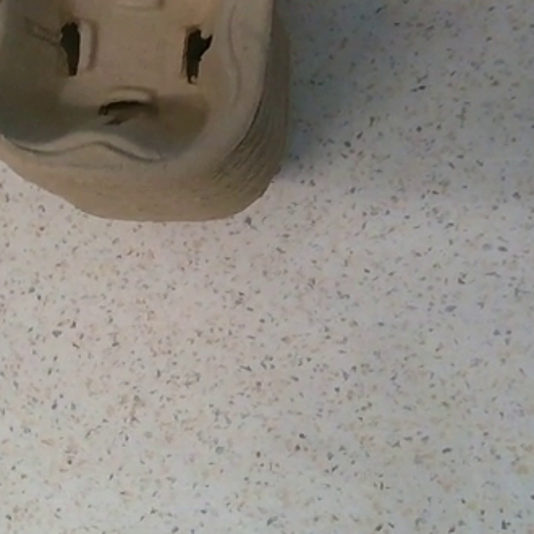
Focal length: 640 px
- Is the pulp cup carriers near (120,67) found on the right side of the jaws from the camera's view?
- No.
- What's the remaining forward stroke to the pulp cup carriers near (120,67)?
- Still 7.0 inches.
